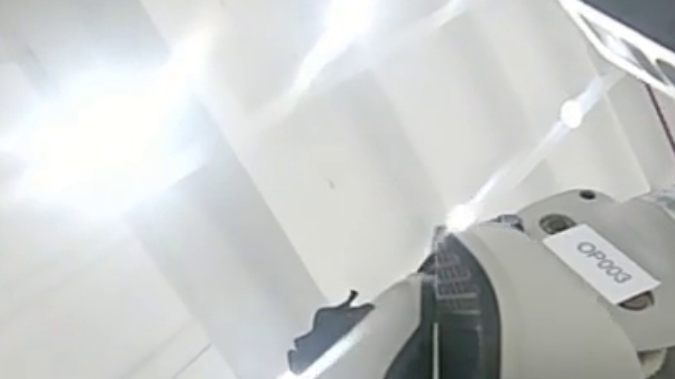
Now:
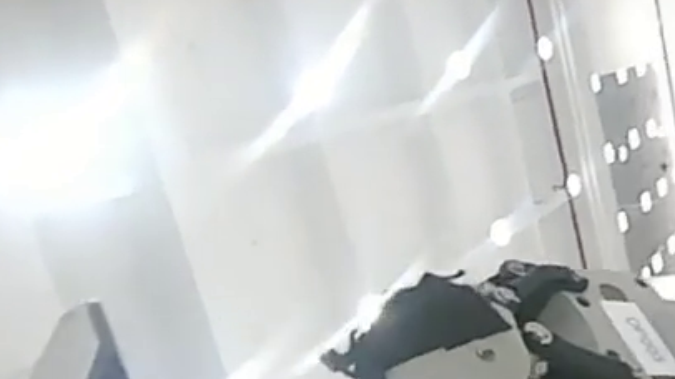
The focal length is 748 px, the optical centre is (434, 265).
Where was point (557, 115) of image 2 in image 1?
out of view
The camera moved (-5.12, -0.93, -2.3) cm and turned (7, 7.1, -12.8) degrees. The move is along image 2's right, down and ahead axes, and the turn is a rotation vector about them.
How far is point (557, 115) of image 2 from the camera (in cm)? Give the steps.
Same point in image 1: out of view, so can't triangulate
Estimated depth ≈ 789.4 cm
